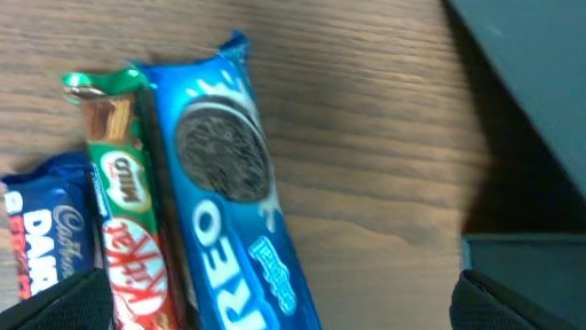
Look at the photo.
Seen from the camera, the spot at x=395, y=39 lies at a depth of 0.225 meters.
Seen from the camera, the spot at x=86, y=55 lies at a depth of 0.180 meters.
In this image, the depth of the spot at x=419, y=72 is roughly 0.225 meters.
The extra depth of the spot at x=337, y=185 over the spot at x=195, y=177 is 0.056 meters.
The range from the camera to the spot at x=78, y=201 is 0.151 meters.
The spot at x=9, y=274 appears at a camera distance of 0.157 meters.
